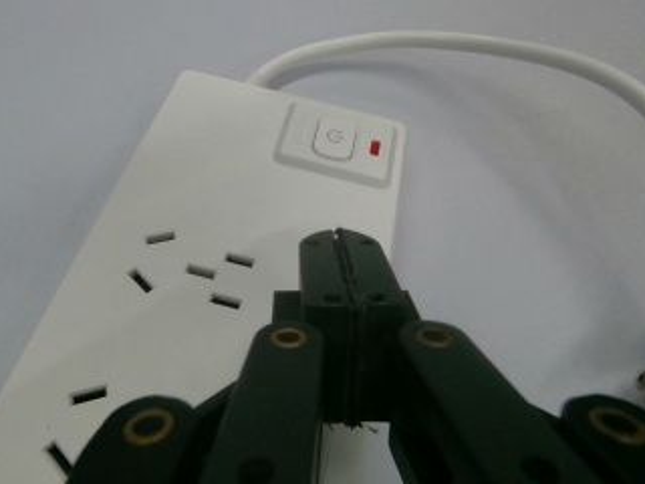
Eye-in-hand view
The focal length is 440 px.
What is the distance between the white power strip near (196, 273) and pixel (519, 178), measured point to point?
Around 13.8 centimeters.
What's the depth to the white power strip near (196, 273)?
Close to 11.6 centimeters.
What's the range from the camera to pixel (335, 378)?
Depth: 8.0 centimeters.
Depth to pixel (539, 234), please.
17.2 centimeters.
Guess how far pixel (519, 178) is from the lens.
It's roughly 18.5 centimeters from the lens.
